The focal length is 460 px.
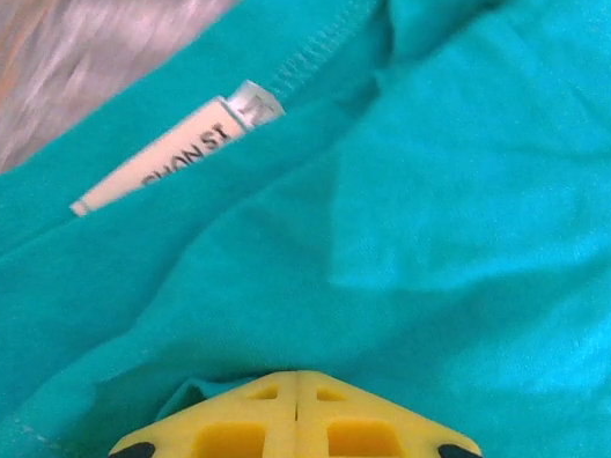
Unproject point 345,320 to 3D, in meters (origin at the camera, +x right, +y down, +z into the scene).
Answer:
(0.008, 0.019, 0.092)

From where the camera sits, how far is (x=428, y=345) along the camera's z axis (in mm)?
96

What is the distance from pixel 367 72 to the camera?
0.101m

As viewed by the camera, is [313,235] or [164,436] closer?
[164,436]

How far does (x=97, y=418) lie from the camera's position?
0.083 m

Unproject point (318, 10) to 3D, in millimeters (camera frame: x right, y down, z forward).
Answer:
(3, -49, 101)

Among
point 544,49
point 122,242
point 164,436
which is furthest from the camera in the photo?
point 544,49

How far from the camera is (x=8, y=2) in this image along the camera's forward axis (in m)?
0.089

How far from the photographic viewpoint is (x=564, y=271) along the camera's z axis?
0.104m

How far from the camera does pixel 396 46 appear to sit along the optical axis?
0.340ft

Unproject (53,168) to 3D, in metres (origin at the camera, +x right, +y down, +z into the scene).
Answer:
(-0.049, -0.012, 0.087)

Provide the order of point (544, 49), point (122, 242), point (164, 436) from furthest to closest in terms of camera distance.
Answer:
point (544, 49) > point (122, 242) > point (164, 436)

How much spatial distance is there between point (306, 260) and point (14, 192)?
5.8cm

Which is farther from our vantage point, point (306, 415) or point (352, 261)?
point (352, 261)

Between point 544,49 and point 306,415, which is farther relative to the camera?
point 544,49

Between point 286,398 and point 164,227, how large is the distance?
0.131 ft

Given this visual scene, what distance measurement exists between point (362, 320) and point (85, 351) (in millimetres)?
55

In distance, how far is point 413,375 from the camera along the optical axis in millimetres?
96

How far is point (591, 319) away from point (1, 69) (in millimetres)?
138

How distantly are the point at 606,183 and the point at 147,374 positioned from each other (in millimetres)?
110

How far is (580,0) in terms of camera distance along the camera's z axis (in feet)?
0.364

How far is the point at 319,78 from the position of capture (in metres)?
0.099

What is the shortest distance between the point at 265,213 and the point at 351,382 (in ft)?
0.126
